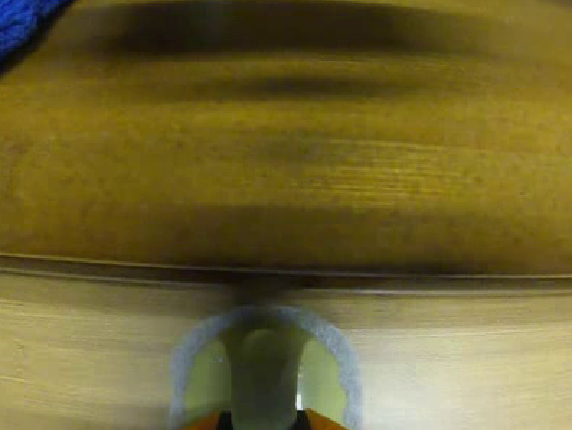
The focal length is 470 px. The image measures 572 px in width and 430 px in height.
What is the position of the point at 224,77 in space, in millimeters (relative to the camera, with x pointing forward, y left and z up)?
(100, 13, 35)

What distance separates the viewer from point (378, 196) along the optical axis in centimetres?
8.7

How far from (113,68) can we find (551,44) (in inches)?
4.70

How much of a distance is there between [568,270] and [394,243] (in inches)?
1.53

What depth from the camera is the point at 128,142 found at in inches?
3.59

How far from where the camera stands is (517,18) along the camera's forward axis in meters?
0.118

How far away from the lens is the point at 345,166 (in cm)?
8.9

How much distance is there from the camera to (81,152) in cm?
9.0

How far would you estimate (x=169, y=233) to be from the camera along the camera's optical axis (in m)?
0.083

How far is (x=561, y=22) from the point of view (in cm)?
12.0

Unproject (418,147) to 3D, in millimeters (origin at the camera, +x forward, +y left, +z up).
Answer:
(92, -27, 16)

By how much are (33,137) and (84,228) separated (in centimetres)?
3.0

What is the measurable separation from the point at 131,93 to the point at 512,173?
8.4 centimetres

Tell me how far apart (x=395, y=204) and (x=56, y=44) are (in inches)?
3.82

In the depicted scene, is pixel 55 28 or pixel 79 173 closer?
pixel 79 173

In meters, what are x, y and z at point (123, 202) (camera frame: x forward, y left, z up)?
(0.085, 0.031, 0.003)

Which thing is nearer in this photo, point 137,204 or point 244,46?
point 137,204

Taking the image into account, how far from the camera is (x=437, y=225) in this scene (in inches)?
3.36

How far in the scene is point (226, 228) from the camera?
0.275 feet

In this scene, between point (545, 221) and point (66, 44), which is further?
point (66, 44)

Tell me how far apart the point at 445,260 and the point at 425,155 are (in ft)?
0.081
